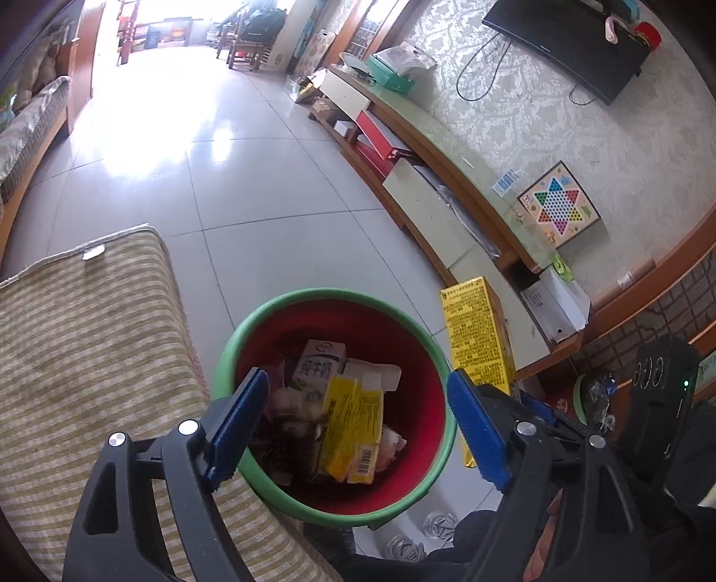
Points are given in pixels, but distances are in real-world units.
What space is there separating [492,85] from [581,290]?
41.48 inches

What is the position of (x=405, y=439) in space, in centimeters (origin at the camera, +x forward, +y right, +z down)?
(30.5, 5.8, 16.9)

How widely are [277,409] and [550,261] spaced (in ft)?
3.253

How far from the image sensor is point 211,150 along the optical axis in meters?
0.949

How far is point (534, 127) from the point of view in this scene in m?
0.858

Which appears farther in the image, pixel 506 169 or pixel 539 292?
pixel 506 169

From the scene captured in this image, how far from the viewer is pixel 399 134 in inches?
40.05

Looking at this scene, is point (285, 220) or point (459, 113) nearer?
point (285, 220)

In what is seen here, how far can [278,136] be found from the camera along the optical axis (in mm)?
1205

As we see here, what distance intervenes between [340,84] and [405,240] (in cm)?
95.7

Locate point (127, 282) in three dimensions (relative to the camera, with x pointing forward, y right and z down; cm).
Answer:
(17.1, -19.5, -1.6)

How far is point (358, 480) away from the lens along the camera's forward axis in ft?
0.821

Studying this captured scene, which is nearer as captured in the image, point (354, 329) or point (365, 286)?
point (354, 329)

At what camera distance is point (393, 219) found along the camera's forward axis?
1.188m

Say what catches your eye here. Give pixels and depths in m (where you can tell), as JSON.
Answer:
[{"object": "striped cushion", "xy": [90, 358]}, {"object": "long wooden TV cabinet", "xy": [448, 148], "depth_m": 0.938}, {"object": "flattened yellow carton", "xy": [359, 431], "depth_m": 0.272}, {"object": "white milk carton", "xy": [316, 363], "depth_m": 0.331}]

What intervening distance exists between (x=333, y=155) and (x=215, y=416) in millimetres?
1470

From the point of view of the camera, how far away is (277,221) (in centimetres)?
89.6

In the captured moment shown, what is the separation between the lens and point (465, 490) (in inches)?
26.32
